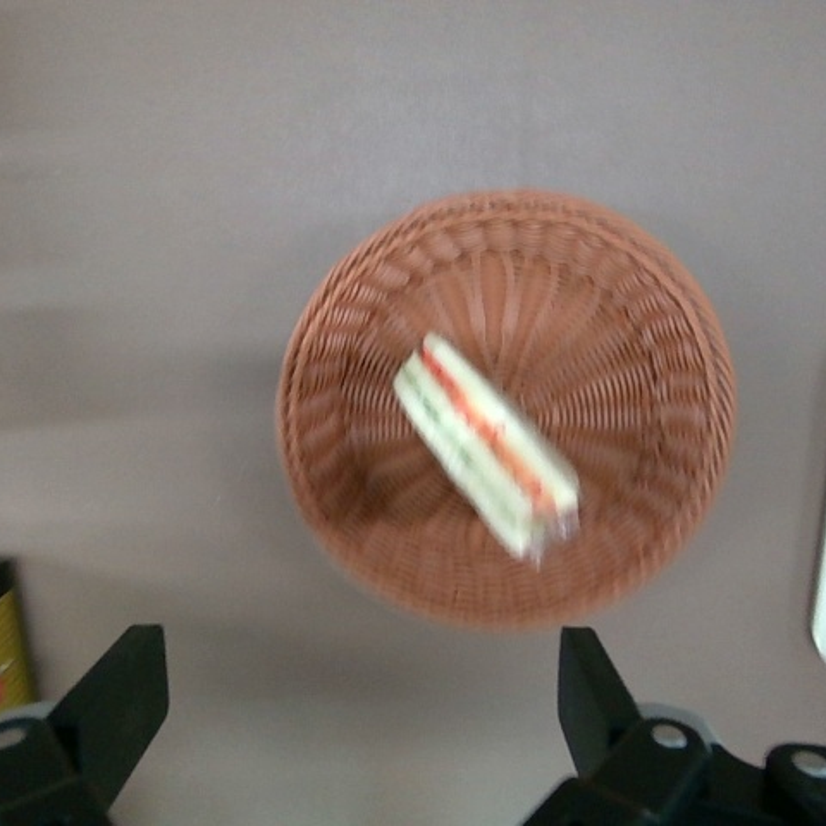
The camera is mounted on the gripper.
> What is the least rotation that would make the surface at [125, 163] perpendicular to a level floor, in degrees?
About 90 degrees.
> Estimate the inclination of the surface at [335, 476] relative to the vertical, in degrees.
About 33 degrees.
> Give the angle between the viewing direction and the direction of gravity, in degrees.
About 14 degrees.
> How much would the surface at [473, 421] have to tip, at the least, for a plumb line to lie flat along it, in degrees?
About 47 degrees.
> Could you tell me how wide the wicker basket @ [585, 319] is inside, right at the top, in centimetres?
About 27.5 centimeters.
